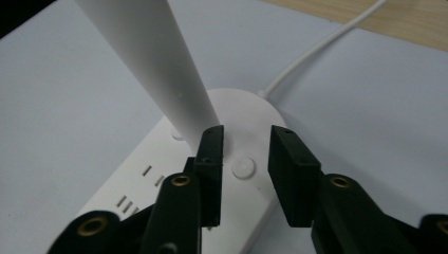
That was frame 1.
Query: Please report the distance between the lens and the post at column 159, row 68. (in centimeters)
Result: 7.7 cm
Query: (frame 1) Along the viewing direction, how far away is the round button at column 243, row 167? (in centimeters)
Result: 13.8 cm
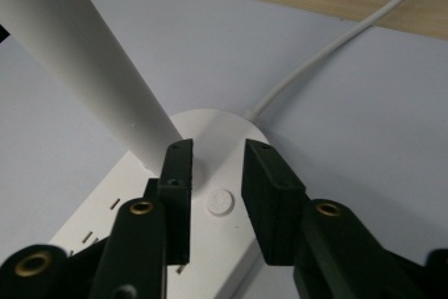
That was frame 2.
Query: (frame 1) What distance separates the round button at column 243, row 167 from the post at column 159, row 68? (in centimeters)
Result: 8.2 cm
